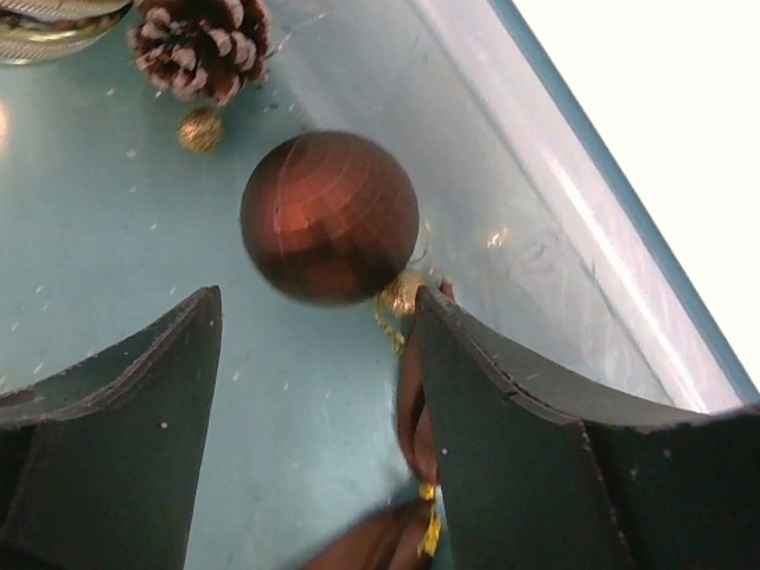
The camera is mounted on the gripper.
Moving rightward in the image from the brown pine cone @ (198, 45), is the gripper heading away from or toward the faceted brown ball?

toward

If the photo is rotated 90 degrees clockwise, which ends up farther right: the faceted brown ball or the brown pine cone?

the brown pine cone

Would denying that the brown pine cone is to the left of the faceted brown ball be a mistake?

yes

